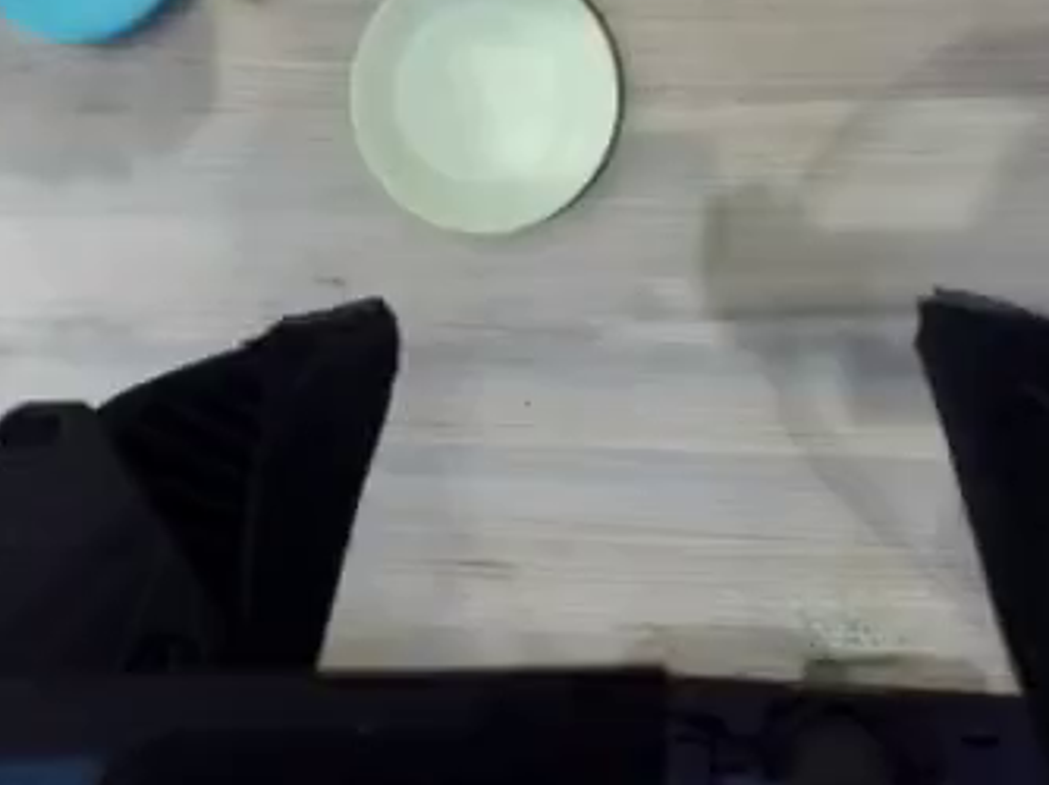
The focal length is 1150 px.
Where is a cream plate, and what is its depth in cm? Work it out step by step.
Position in the image: (485, 95)
Edge pixels: (353, 95), (620, 95)
Size in pixels = 620 - 353 = 267 px
Actual size ≈ 11.6 cm
Distance from the camera = focal length × actual size / size in pixels = 1150 × 11.6 / 267 = 50.0 cm
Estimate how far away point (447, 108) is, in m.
0.484
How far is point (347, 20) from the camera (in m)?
0.489
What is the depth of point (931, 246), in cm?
45.6
